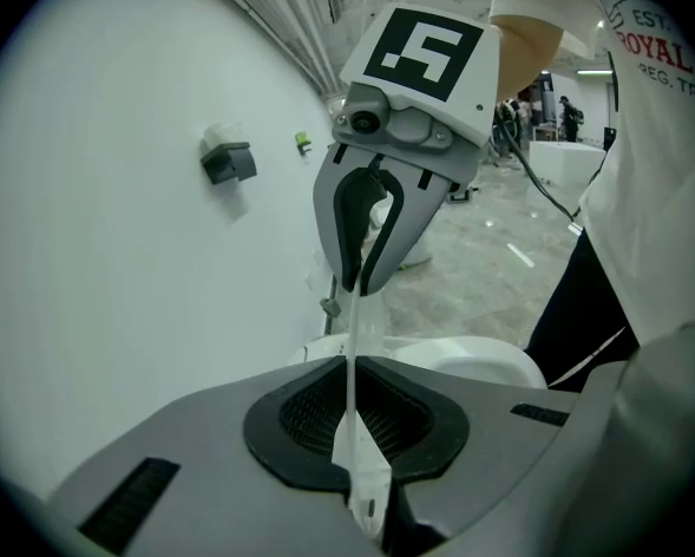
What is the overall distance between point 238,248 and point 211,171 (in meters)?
0.28

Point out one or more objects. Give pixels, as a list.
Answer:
- wide lit hall (543, 98)

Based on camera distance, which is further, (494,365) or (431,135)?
(494,365)

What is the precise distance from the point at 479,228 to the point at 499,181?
5.762ft

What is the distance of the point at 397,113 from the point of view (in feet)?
0.30

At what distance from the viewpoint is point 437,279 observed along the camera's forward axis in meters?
1.19

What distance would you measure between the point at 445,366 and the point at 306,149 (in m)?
1.80

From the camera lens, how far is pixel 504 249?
1138mm

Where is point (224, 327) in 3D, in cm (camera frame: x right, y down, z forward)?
(-35.5, 14.6, 45.3)

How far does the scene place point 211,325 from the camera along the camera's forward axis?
41.4 centimetres

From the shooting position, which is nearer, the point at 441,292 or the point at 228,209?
the point at 228,209

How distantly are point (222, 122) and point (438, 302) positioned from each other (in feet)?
4.74

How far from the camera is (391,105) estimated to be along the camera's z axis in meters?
0.09

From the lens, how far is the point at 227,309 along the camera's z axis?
476 millimetres

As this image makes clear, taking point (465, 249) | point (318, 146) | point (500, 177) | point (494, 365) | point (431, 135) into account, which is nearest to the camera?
point (431, 135)

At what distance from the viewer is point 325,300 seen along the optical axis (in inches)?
32.53

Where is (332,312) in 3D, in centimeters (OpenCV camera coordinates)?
(-7.0, 15.6, 81.5)

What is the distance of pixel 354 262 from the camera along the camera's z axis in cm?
13.8
